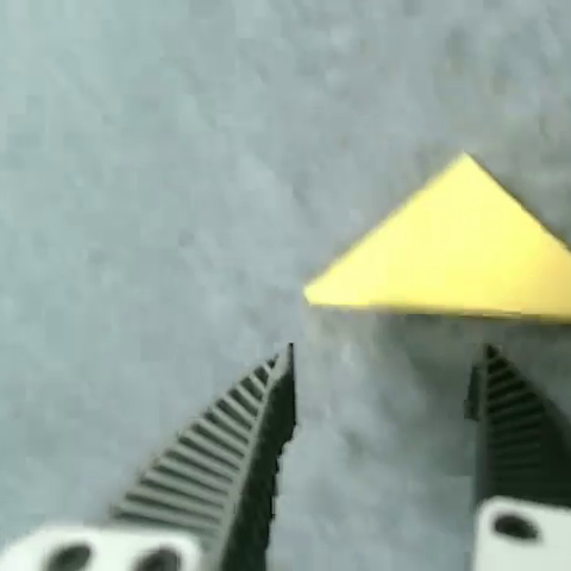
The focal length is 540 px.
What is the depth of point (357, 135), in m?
0.172
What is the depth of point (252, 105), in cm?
19.1
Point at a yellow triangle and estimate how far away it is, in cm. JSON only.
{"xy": [475, 250], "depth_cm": 13.9}
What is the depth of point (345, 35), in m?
0.182
